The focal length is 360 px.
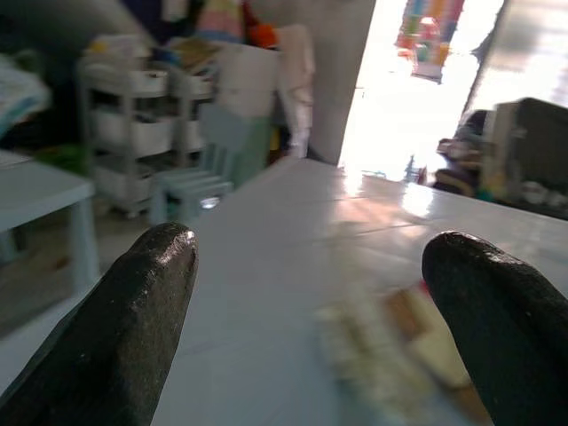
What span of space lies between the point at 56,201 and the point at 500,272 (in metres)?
1.189

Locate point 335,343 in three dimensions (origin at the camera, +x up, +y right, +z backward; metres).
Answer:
(-0.105, 0.040, -0.288)

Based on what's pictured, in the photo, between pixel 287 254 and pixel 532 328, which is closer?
pixel 532 328

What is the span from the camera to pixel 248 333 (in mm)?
292

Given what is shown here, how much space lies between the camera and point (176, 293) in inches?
3.21

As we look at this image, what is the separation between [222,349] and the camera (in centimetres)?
27.2

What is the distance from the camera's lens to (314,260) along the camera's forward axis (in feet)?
1.382

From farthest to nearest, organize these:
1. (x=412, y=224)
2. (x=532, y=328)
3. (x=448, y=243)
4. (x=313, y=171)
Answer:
(x=313, y=171)
(x=412, y=224)
(x=448, y=243)
(x=532, y=328)

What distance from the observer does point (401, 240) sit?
51.7 cm

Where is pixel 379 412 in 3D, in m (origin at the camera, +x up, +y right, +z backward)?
(-0.135, 0.064, -0.241)

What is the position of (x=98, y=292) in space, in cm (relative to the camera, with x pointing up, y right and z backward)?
(-1.5, -3.6, -7.0)

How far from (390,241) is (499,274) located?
445mm

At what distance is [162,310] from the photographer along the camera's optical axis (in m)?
0.073

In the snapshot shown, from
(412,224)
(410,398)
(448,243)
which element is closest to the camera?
(448,243)

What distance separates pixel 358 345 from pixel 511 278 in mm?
214

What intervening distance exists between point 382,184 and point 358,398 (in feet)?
1.977

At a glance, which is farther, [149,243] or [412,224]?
[412,224]

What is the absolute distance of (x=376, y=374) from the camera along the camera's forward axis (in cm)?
26.4

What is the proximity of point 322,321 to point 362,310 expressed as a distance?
37mm

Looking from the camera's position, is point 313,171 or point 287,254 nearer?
point 287,254

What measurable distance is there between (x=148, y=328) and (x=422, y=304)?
11.54 inches

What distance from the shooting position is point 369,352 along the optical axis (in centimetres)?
26.4

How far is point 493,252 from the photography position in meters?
0.082
